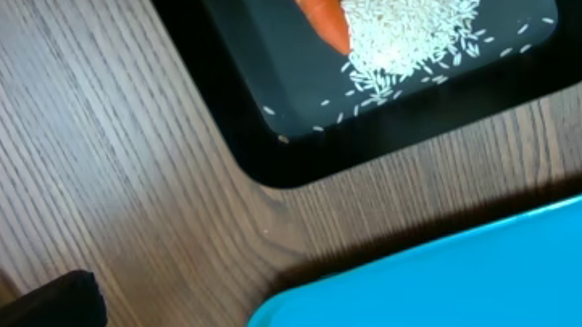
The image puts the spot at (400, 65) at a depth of 26.7 centimeters.
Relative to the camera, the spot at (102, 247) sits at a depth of 34.4 centimeters.
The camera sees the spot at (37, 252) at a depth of 35.0 centimeters.
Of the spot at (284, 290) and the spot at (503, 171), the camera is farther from the spot at (284, 290).
